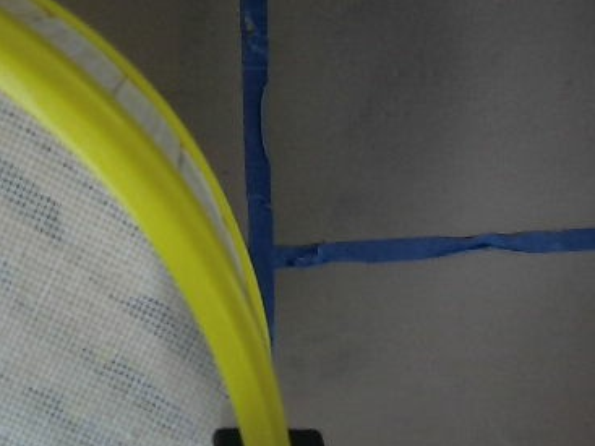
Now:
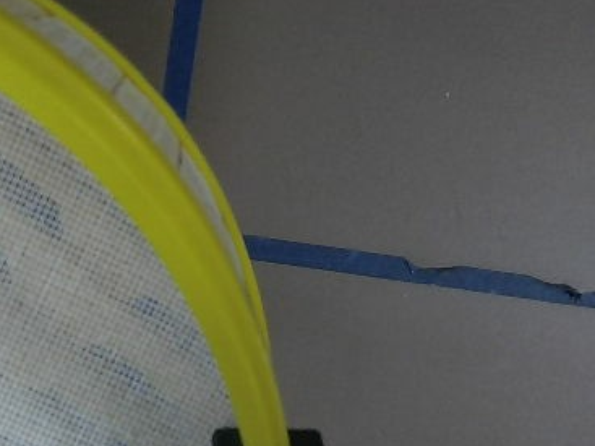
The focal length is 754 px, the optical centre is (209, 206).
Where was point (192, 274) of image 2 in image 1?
moved
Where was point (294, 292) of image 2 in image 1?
out of view
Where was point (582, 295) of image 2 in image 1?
out of view
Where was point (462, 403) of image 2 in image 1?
out of view
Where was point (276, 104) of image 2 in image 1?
out of view
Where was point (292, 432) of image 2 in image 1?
on the gripper
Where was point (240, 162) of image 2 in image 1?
out of view
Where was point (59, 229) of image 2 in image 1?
moved
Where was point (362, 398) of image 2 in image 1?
out of view
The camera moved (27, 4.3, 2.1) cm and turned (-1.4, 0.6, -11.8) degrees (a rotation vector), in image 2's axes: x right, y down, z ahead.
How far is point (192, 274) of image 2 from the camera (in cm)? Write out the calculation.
Match in image 1: it moved, so can't triangulate
Estimated depth ≈ 11.6 cm
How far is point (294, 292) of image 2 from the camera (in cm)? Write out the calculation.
Match in image 1: out of view, so can't triangulate
Estimated depth ≈ 30.8 cm
